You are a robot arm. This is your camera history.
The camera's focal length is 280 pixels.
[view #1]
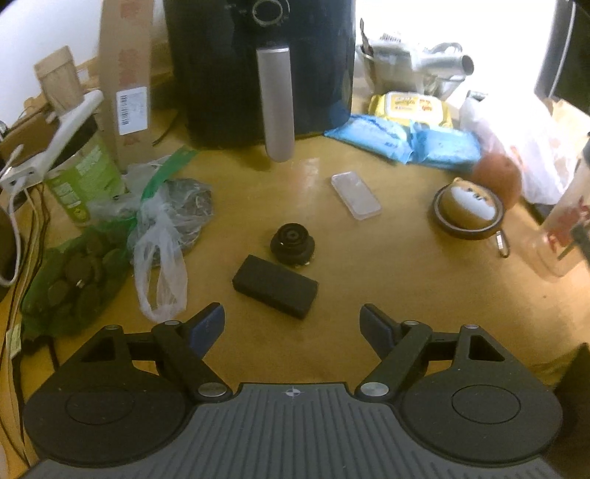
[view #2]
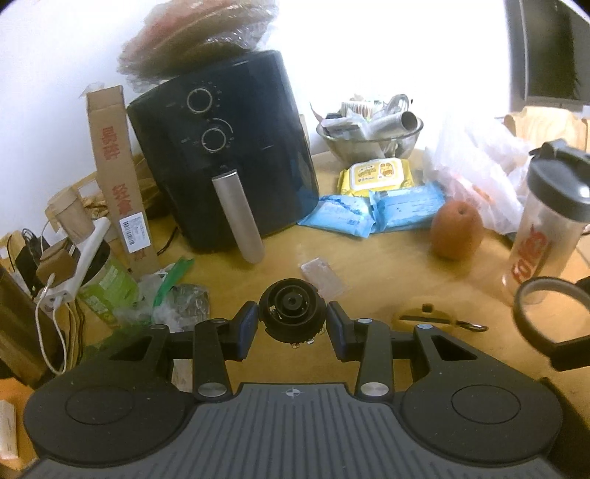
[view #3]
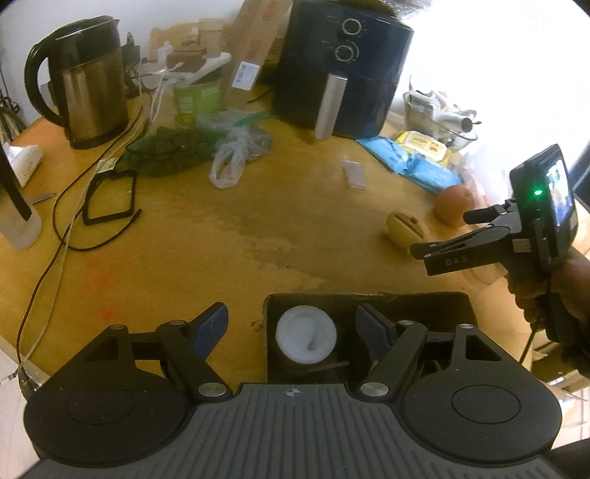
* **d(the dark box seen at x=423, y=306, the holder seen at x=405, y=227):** 0.13 meters
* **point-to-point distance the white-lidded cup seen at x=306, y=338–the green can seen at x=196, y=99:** 0.44 meters
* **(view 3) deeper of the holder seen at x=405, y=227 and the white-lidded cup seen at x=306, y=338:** the holder
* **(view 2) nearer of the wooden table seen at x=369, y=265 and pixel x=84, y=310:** the wooden table seen at x=369, y=265
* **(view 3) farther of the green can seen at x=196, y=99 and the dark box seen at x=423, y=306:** the green can
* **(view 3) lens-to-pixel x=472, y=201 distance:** 0.41 meters
